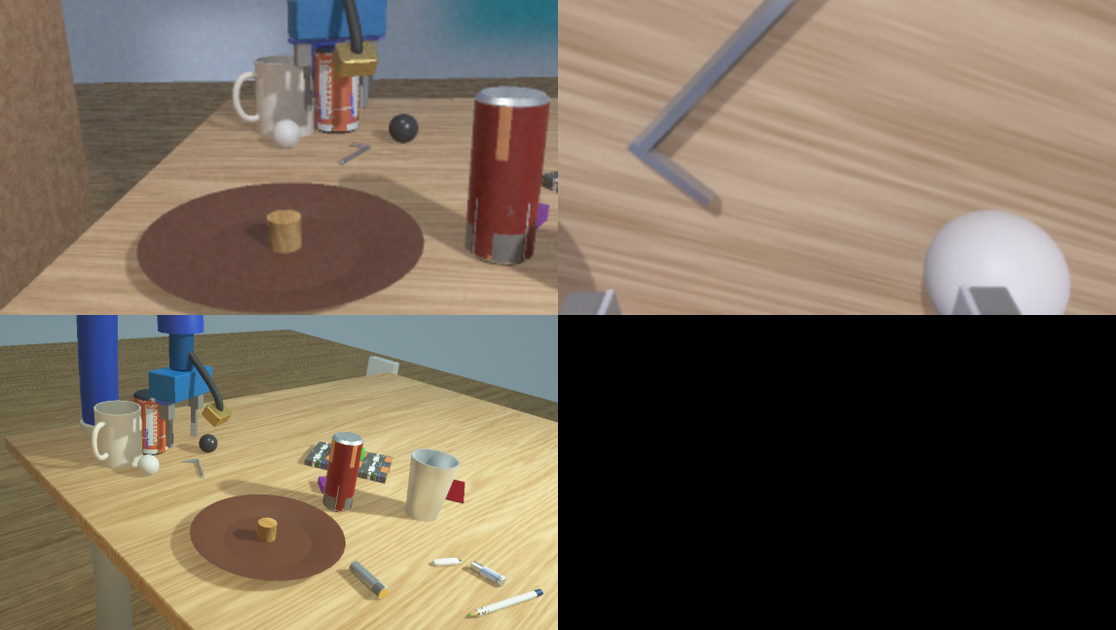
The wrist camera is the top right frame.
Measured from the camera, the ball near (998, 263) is 12.4 centimetres away.
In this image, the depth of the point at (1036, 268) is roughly 12.4 centimetres.
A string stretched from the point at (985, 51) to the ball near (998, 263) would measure 5.6 centimetres.
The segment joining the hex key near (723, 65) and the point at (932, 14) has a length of 5.5 centimetres.
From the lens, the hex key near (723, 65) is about 11.3 centimetres away.
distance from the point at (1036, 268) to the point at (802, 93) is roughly 7.7 centimetres
